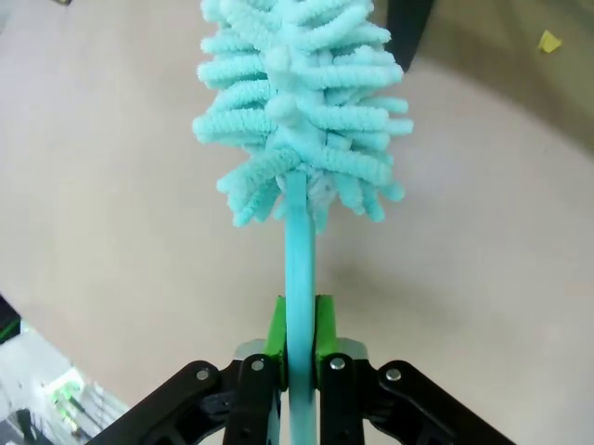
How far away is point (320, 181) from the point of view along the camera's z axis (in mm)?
102

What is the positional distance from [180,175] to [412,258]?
19.5cm

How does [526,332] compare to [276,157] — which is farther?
[526,332]

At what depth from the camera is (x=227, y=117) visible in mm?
98

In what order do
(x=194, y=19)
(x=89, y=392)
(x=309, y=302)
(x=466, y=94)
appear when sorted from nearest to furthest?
1. (x=309, y=302)
2. (x=466, y=94)
3. (x=194, y=19)
4. (x=89, y=392)

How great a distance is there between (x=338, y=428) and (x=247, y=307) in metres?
0.197

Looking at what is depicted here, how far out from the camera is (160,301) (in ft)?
0.921

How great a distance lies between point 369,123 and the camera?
3.67 inches

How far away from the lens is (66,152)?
0.960 ft

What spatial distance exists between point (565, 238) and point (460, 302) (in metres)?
0.106

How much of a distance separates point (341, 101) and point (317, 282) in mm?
173

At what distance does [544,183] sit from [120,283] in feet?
1.245

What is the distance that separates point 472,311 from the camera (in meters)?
0.230

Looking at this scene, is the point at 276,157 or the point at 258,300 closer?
the point at 276,157

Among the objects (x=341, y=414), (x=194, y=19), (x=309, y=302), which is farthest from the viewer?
(x=194, y=19)

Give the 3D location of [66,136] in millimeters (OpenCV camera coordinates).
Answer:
(-247, -99, 291)

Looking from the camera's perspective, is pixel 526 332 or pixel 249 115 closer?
pixel 249 115

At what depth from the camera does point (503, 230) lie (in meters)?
0.220

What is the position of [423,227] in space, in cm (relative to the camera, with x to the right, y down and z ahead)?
(9.2, -0.1, 23.3)

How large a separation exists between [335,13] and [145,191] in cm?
23.7

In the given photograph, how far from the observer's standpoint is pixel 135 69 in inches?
10.57

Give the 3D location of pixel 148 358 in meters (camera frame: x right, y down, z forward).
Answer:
(-0.144, 0.126, 0.289)

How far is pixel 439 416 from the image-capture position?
76 millimetres
